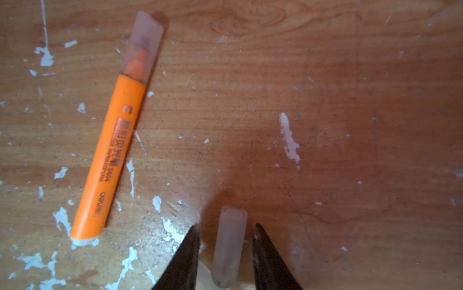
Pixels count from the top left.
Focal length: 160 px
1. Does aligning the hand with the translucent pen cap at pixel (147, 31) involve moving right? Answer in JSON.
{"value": false}
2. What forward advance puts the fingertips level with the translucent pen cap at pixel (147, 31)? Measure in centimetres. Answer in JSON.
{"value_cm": 5.2}
